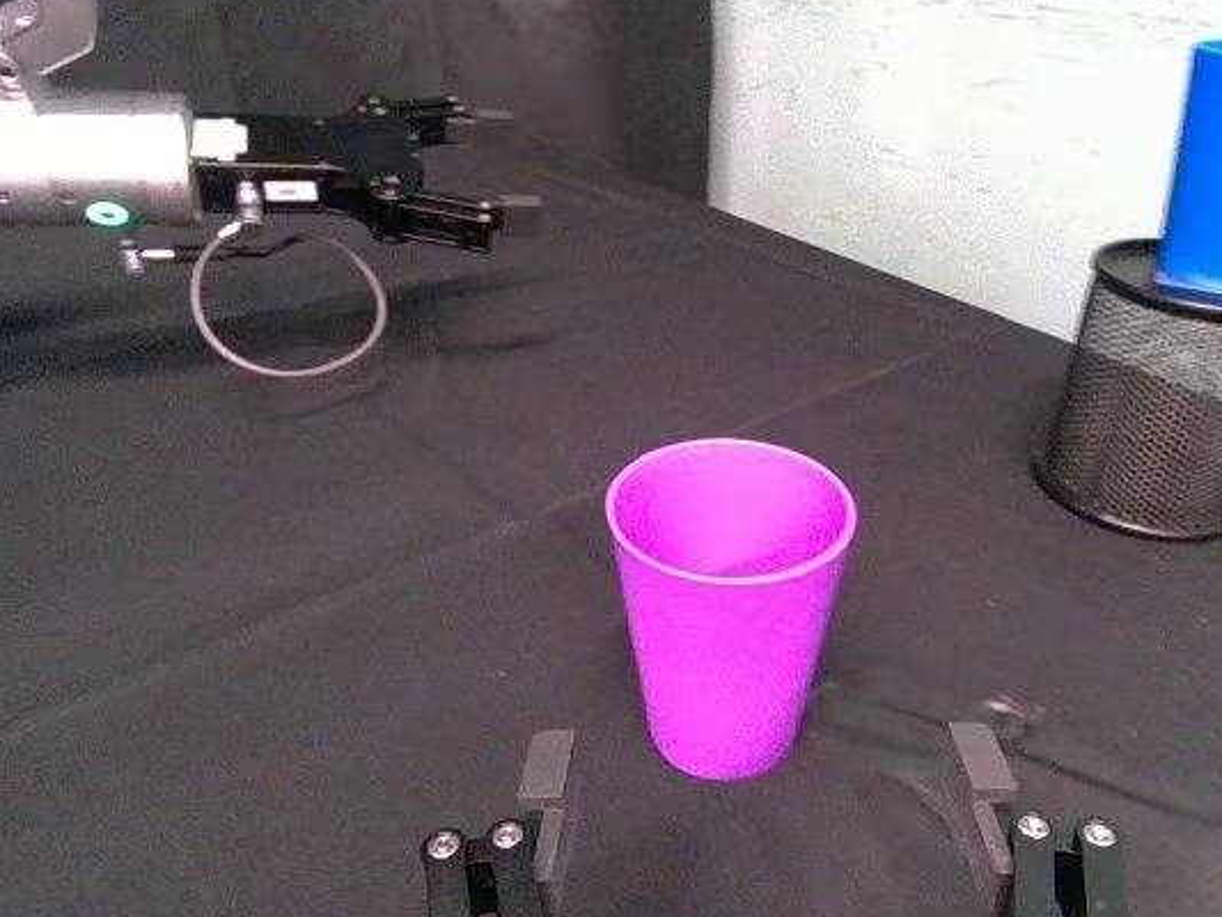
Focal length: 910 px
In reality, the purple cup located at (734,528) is 0.055 m wide.
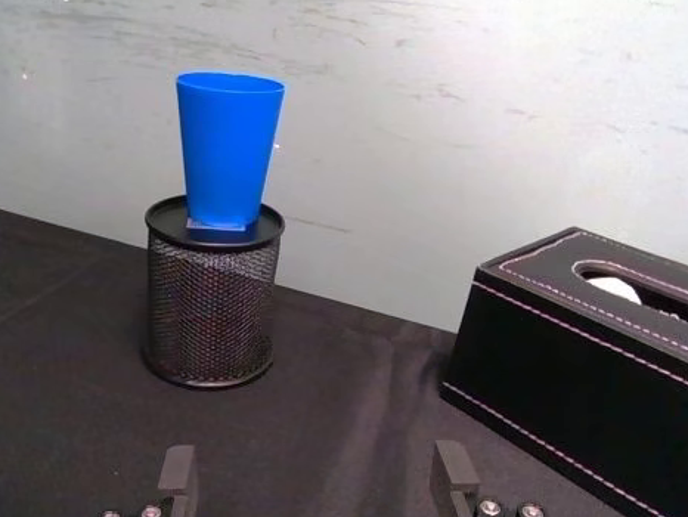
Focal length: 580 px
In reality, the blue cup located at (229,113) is 0.050 m wide.
